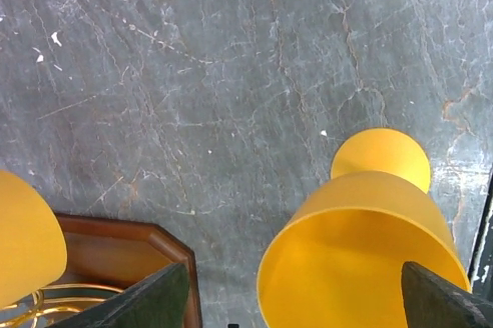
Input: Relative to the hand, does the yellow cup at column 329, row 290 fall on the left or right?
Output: Right, I think.
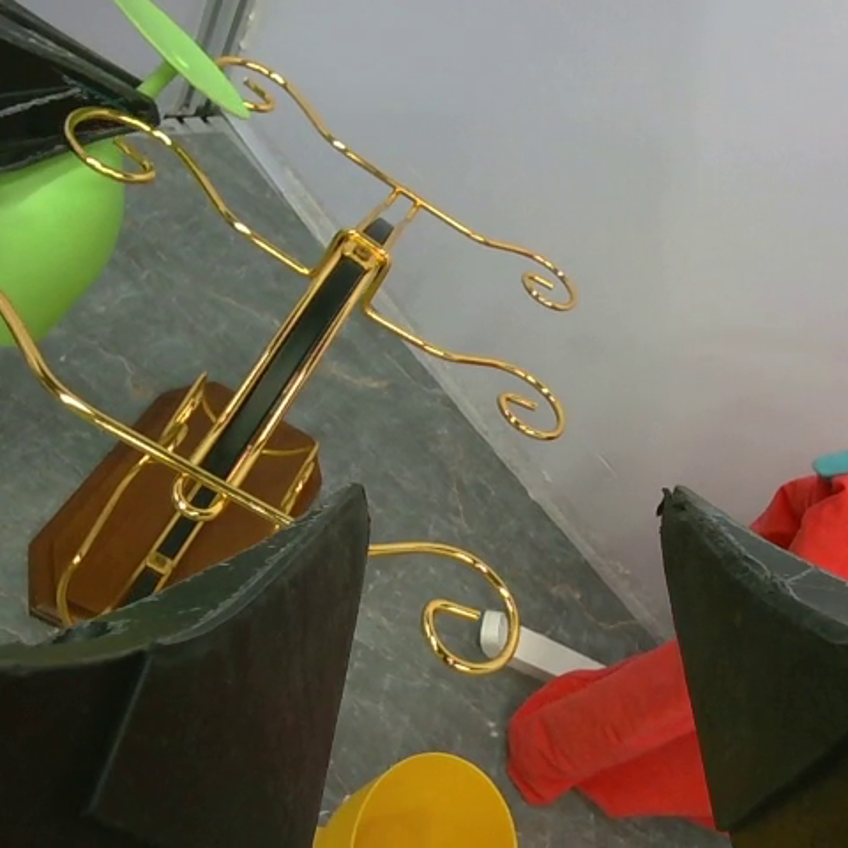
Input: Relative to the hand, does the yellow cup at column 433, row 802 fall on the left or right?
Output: Left, I think.
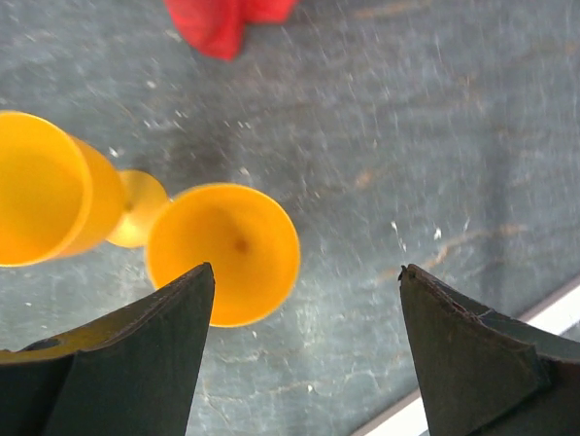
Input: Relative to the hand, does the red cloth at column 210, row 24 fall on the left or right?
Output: Left, I think.
